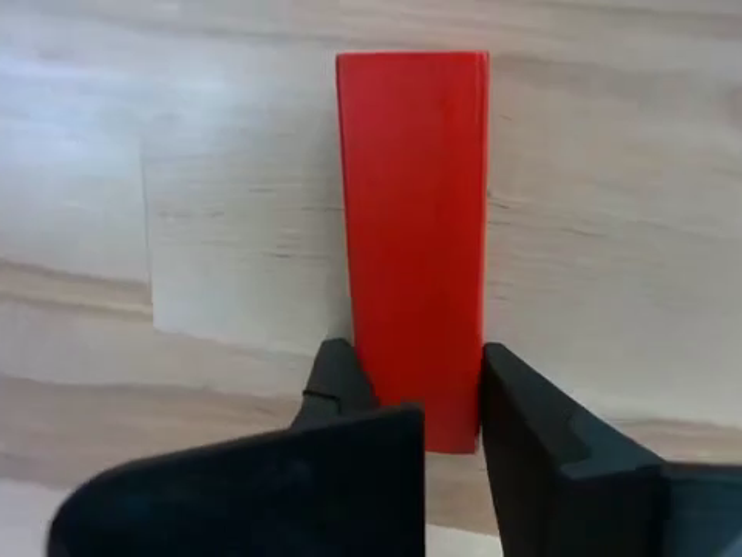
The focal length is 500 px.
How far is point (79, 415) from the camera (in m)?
0.125
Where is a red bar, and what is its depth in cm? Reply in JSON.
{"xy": [413, 93], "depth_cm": 7.5}
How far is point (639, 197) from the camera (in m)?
0.093
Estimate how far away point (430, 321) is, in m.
0.088
